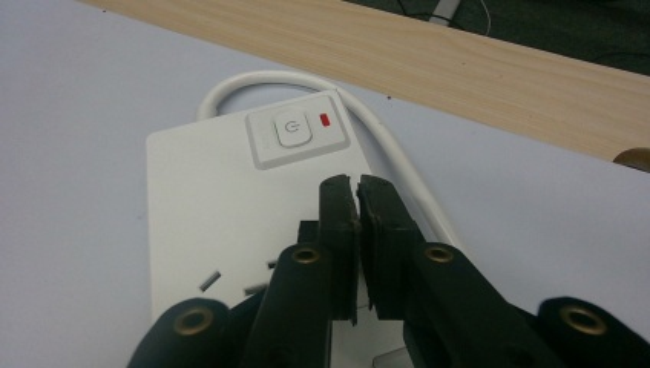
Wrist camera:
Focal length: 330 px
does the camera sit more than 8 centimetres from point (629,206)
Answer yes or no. Yes
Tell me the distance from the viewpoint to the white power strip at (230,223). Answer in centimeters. 11.9 centimetres
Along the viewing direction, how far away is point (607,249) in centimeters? 13.4 centimetres
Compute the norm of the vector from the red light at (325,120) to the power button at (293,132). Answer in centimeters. 1.4 centimetres
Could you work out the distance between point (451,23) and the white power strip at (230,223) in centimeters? 132.9 centimetres
